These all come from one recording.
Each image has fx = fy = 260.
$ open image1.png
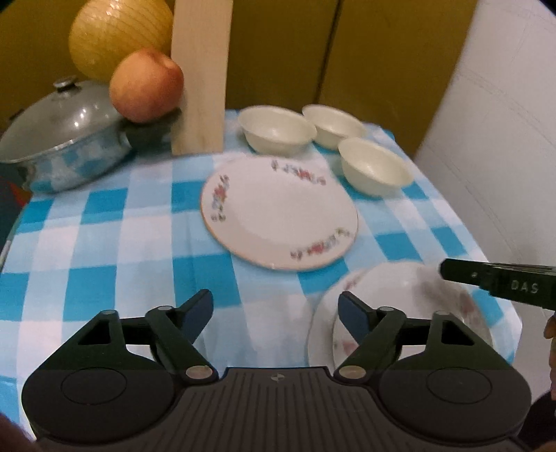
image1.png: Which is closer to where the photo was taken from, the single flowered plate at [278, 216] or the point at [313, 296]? the point at [313, 296]
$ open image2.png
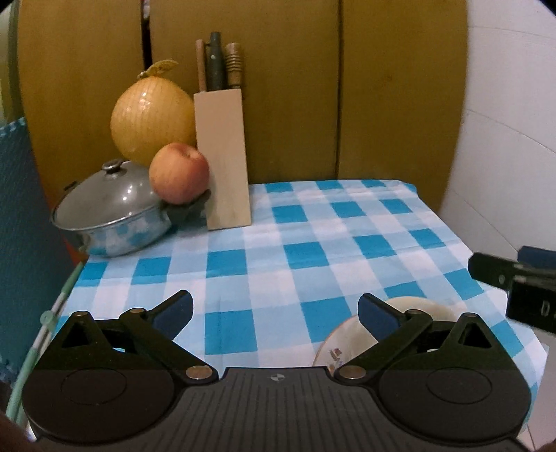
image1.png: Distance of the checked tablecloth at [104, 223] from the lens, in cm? 23.3 cm
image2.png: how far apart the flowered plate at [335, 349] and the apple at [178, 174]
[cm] 25.9 cm
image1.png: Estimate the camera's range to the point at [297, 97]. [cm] 47.1 cm
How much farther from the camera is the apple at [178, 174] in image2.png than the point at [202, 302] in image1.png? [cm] 16.9 cm
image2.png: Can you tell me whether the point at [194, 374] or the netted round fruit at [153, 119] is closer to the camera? the point at [194, 374]
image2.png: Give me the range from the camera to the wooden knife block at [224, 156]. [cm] 36.8 cm
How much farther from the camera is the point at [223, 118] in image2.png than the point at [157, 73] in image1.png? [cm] 15.1 cm
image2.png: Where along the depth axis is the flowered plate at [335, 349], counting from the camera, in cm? 22.2 cm
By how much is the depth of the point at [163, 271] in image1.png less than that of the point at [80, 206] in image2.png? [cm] 13.9 cm
